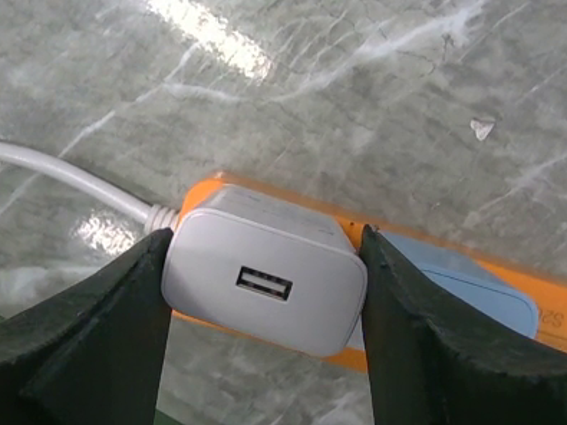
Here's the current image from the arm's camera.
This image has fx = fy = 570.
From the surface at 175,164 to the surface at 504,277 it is 0.128m.
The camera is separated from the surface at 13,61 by 0.208m.
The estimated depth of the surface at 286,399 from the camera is 0.231m.
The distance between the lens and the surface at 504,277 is 0.203m.
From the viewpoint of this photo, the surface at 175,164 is 0.215m away.
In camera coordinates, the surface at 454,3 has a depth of 0.207m.
